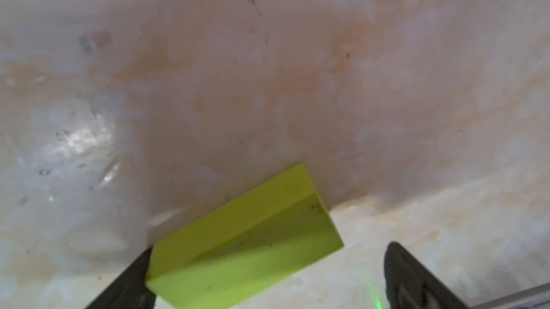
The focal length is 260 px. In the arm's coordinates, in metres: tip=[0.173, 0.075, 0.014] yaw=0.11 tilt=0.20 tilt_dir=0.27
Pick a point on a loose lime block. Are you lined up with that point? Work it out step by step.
Loose lime block: pixel (235, 250)
Spot straight below the gripper: (268, 266)
Offset right in the image ≈ -0.012 m
Offset up in the image ≈ 0.013 m
Image right, in the arm's axes = (cos(yaw), sin(yaw)) = (cos(0.11), sin(0.11)) = (0.994, 0.110)
Image up, in the arm's axes = (-sin(yaw), cos(yaw)) = (-0.110, 0.994)
Move = offset right * image right + offset up * image up = -0.012 * (0.994, 0.110) + 0.013 * (-0.110, 0.994) = (-0.013, 0.012) m
Target = tip + move = (0.173, 0.075) + (-0.013, 0.012) = (0.160, 0.087) m
Length of the move = sqrt((-0.013)^2 + 0.012^2) = 0.018 m
Lined up (within 0.02 m)? 0.018 < 0.02, so yes
